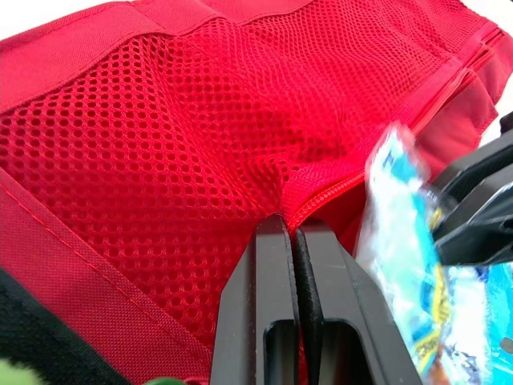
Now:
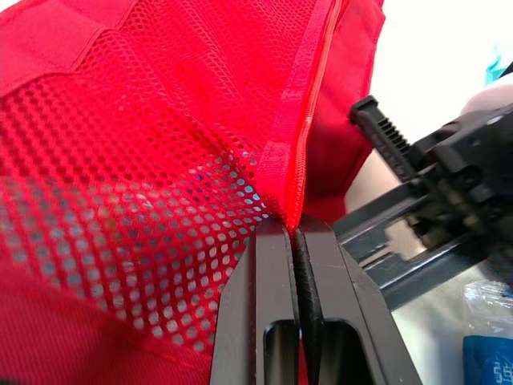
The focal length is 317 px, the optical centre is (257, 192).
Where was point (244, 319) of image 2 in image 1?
on the gripper
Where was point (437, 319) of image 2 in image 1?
out of view
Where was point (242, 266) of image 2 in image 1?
on the gripper
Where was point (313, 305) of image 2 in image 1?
on the gripper
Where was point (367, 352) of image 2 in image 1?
on the gripper
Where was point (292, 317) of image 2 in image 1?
on the gripper
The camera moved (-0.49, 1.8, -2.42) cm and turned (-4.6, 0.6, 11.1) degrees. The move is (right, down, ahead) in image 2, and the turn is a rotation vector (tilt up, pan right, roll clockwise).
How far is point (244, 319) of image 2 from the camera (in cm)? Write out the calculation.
Same point in image 1: it moves with the camera, so can't triangulate
Depth ≈ 5.9 cm
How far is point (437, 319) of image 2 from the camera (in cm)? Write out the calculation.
Same point in image 1: out of view, so can't triangulate
Depth ≈ 13.1 cm
